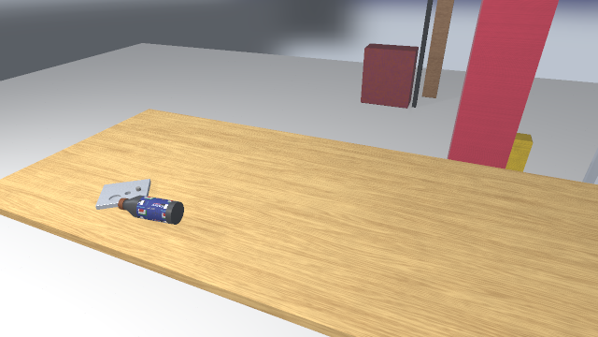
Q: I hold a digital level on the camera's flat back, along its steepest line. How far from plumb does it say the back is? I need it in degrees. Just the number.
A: 30
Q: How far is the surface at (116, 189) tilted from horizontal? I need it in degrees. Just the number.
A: 0
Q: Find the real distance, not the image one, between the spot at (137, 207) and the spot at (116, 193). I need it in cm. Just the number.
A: 15.9
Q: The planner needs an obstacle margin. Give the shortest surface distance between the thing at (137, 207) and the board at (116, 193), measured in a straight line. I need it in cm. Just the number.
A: 2.2
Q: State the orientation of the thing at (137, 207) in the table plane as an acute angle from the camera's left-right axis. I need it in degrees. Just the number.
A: 15
